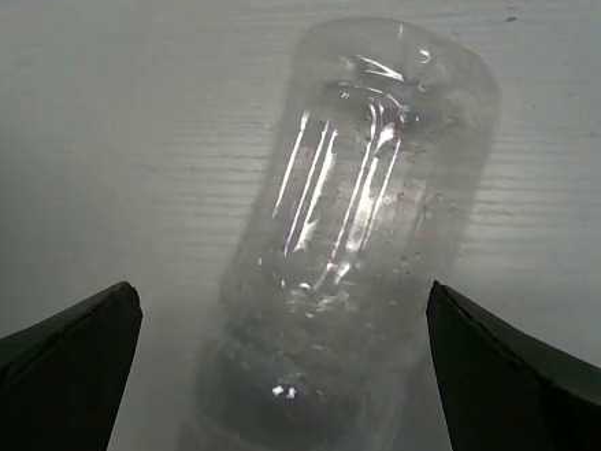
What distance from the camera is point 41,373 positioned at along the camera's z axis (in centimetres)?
9.6

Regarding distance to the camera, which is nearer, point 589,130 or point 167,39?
point 589,130

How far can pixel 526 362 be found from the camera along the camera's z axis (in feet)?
0.294

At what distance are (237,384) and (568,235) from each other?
0.438 feet

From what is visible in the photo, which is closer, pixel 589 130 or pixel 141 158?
pixel 589 130

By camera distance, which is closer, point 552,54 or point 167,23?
point 552,54

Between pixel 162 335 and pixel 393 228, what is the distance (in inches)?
3.87

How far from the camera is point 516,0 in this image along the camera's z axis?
199 mm

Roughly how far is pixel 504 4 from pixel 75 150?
17.6cm

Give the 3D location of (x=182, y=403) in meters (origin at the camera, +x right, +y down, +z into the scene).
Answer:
(-0.045, 0.069, 0.205)

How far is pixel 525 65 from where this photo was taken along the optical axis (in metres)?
0.197

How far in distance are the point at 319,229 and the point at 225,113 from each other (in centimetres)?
5.9

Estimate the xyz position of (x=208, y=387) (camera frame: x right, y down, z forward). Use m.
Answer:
(-0.035, 0.062, 0.204)

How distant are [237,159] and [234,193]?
0.53 inches

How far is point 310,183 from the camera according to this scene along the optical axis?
20.5 cm

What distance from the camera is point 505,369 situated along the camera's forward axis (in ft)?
0.304

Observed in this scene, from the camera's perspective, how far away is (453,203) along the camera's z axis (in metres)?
0.197

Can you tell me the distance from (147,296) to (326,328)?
0.072m

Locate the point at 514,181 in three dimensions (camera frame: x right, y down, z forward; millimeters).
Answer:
(78, -16, 195)

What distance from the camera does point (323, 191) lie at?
0.204 metres

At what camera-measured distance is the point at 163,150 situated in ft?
0.700
